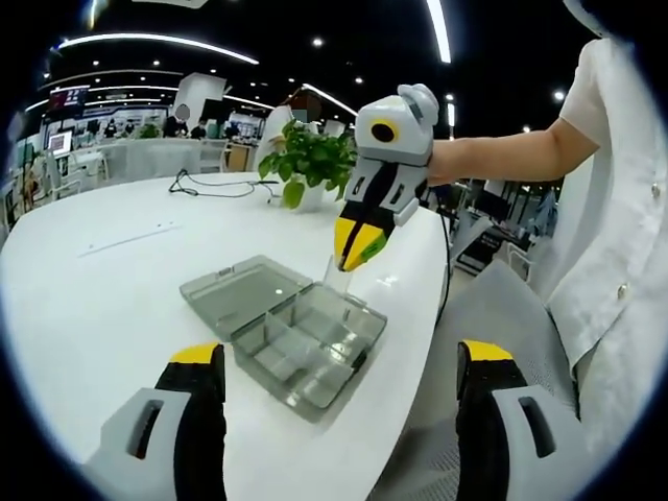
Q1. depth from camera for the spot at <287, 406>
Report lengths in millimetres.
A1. approx. 172mm

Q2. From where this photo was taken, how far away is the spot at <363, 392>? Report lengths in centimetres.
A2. approx. 21cm

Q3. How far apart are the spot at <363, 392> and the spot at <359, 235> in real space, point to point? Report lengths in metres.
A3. approx. 0.17m

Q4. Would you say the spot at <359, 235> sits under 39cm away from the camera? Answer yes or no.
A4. yes

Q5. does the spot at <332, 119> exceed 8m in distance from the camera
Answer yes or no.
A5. no

